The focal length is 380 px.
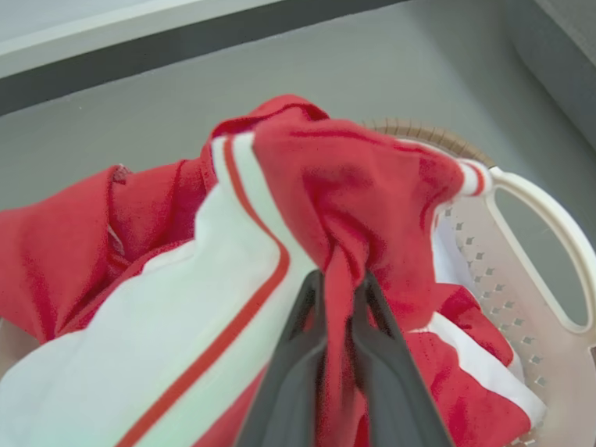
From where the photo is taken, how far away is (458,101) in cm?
46.7

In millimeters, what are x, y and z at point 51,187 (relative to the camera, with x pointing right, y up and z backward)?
(-237, 34, -388)

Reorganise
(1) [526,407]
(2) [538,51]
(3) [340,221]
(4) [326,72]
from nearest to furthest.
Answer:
(3) [340,221]
(1) [526,407]
(2) [538,51]
(4) [326,72]

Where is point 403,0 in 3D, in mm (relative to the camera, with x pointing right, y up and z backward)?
(144, 304, -523)

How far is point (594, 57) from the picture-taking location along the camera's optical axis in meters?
0.331

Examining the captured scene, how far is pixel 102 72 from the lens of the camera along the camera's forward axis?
425 millimetres

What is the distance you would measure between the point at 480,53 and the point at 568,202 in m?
0.231

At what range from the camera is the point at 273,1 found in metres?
0.439

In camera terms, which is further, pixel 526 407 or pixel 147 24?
pixel 147 24

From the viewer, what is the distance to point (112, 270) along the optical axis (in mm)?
204

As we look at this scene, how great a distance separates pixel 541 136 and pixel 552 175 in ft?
0.179

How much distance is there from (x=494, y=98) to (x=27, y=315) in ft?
1.684

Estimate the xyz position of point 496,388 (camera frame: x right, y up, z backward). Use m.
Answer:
(0.117, -0.097, -0.208)

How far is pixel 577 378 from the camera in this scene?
0.633 feet

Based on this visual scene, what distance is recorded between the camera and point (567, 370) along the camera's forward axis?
0.200m

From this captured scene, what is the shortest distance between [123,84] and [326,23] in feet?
0.851

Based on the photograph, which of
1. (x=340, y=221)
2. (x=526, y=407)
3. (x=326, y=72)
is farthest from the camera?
(x=326, y=72)

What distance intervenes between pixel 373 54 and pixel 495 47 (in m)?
0.172

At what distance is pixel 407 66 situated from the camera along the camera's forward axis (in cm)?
48.5

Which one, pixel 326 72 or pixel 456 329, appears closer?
pixel 456 329

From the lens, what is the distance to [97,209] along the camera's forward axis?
208mm

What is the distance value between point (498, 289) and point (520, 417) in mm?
83

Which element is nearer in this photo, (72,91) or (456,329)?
(456,329)
